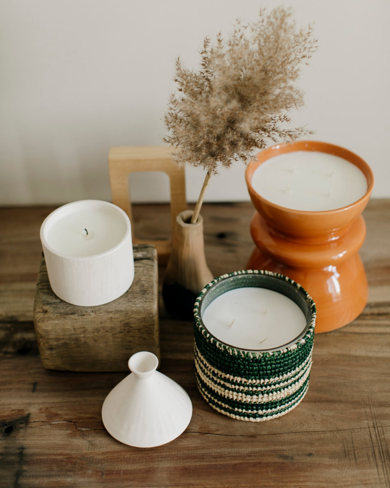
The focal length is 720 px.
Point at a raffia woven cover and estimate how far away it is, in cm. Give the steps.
Position in the image: (254, 369)
Edge pixels: (246, 419), (263, 271)
Span in the image = √((263 − 246)² + (419 − 271)²) = 149 px
True span ≈ 14.7 cm
Depth = focal length × true span / span in the image = 720 × 14.7 / 149 = 71.0 cm
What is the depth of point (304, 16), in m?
0.871
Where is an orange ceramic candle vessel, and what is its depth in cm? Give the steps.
Position in the image: (314, 243)
Edge pixels: (277, 145), (345, 324)
Span in the image = √((345 − 277)² + (324 − 145)²) = 191 px
True span ≈ 21.3 cm
Depth = focal length × true span / span in the image = 720 × 21.3 / 191 = 80.3 cm
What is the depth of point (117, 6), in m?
0.858
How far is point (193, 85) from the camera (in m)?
0.698
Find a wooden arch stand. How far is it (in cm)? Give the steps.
Position in the image: (146, 163)
Edge pixels: (130, 146), (168, 258)
Span in the image = √((168 − 130)² + (258 − 146)²) = 118 px
True span ≈ 14.3 cm
Depth = focal length × true span / span in the image = 720 × 14.3 / 118 = 87.3 cm
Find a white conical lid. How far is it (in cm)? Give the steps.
Position in the image: (146, 405)
Edge pixels: (145, 446), (147, 352)
Span in the image = √((147 − 145)² + (446 − 352)²) = 94 px
True span ≈ 9.3 cm
Depth = focal length × true span / span in the image = 720 × 9.3 / 94 = 71.2 cm
